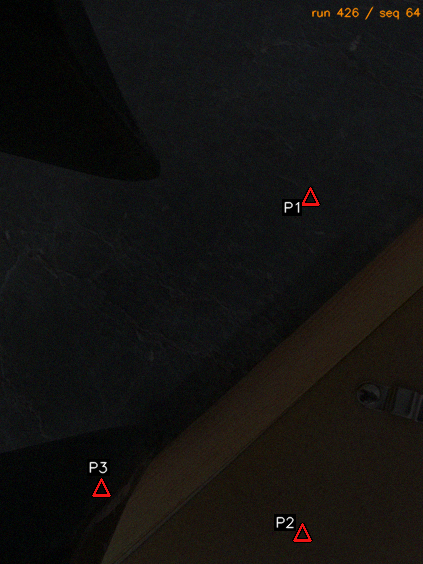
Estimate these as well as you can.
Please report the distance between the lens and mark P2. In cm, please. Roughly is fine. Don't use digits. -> thirteen centimetres
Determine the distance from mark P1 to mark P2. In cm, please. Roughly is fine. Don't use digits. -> eleven centimetres
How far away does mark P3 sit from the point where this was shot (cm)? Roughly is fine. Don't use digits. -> ten centimetres
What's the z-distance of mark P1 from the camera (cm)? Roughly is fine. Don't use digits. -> sixteen centimetres
